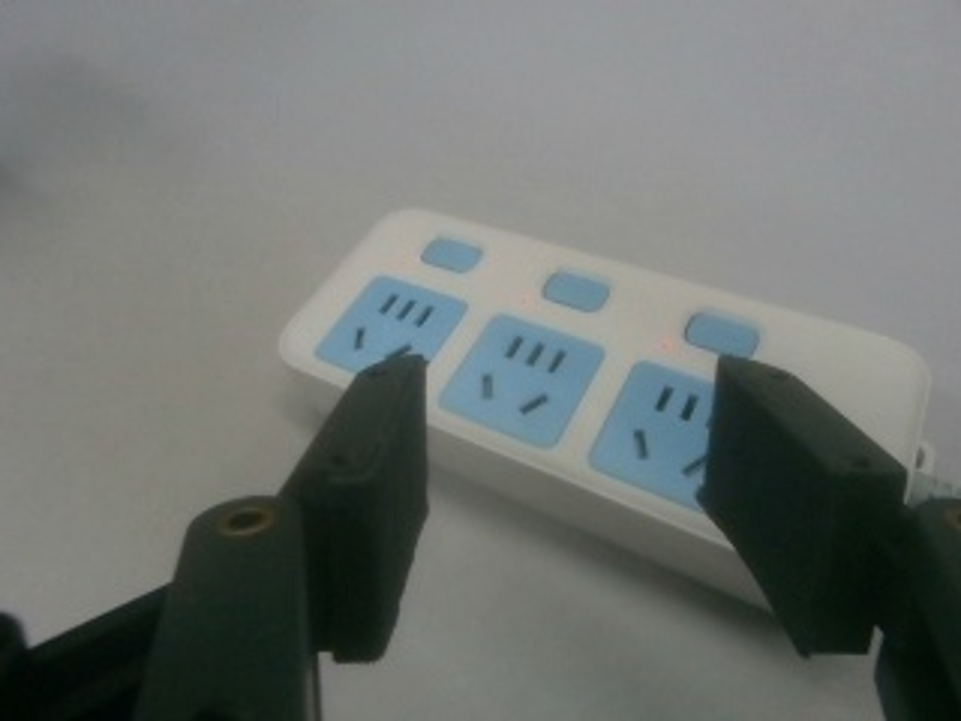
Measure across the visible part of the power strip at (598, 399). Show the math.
Real size ≈ 7.2 cm
Opposite edges: (550, 513), (652, 275)
Size in pixels = √((652 − 550)² + (513 − 275)²) = 259 px
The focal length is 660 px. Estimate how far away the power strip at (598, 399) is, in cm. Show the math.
Depth = focal length × real size / size in pixels = 660 × 7.2 / 259 = 18.3 cm
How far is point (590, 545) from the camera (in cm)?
17.3
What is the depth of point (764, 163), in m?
0.251
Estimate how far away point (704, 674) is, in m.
0.152
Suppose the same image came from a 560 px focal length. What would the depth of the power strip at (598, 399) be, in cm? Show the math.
Depth = focal length × real size / size in pixels = 560 × 7.2 / 259 = 15.6 cm
